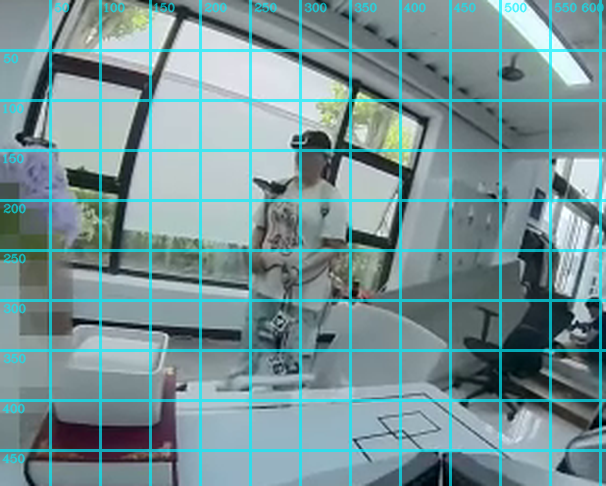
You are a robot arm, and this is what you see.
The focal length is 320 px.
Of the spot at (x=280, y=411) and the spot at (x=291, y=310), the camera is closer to the spot at (x=280, y=411).
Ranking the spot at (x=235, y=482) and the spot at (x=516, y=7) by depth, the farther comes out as the spot at (x=516, y=7).
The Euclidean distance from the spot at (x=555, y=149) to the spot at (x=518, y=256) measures five feet.
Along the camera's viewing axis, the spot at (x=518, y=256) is eleven feet out.
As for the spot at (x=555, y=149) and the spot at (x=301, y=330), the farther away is the spot at (x=555, y=149).
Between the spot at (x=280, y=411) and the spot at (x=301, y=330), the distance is four feet.
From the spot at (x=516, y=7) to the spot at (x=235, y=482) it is seven feet.
